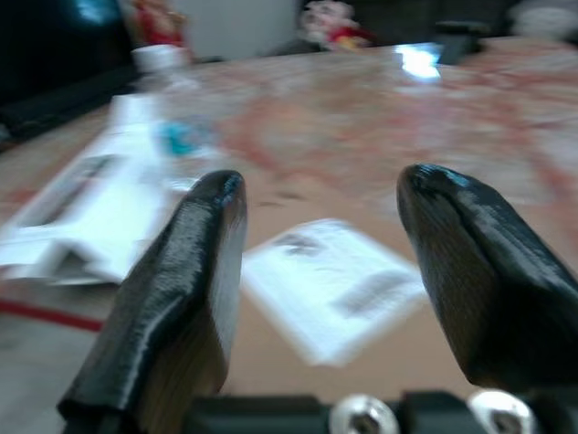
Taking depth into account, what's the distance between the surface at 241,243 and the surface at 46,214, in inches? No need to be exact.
Around 12 in.

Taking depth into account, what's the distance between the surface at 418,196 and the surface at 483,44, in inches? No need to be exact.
Around 33 in.

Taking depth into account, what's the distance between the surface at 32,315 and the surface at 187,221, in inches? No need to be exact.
Around 11 in.

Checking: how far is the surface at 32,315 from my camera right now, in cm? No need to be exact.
Close to 27 cm.

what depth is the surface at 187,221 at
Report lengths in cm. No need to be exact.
It's about 7 cm away.

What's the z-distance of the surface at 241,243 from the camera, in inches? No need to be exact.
3 in, roughly.

